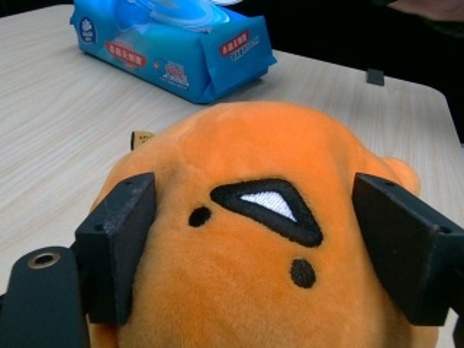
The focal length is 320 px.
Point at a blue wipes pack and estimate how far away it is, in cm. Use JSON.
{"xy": [195, 47], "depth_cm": 27.1}
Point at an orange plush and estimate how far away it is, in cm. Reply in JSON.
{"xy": [257, 279], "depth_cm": 7.4}
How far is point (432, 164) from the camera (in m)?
0.265
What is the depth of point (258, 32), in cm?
32.5
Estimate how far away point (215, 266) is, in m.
0.075
